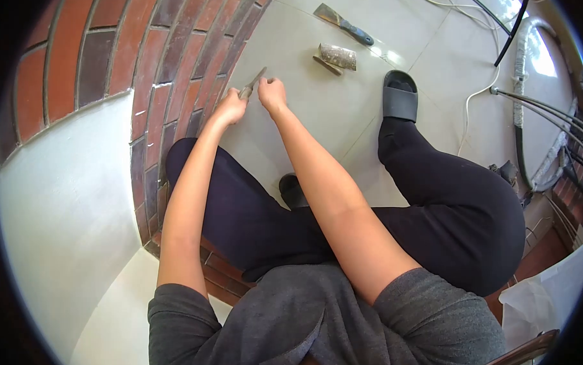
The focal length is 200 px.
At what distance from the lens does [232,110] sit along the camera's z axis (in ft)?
1.259

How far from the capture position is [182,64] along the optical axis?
337 millimetres

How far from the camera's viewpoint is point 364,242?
22.9cm

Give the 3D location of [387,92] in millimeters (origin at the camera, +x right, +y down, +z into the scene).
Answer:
(274, -258, 478)

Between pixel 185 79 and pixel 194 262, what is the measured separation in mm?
414

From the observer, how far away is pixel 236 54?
51.4 centimetres

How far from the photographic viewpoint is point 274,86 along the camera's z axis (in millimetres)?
431

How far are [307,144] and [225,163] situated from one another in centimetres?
21.1

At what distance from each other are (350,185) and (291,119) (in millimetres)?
180

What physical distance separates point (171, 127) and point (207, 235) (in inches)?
12.13

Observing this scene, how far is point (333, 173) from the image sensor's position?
0.323 meters

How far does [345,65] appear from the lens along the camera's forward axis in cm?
47.7

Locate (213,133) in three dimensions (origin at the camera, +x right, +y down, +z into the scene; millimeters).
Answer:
(-155, -95, 361)

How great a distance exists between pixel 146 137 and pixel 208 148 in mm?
196

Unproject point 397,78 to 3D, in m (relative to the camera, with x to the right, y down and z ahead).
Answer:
(0.301, -0.296, 0.449)

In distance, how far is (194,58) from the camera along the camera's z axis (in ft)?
1.186

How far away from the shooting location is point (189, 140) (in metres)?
0.468
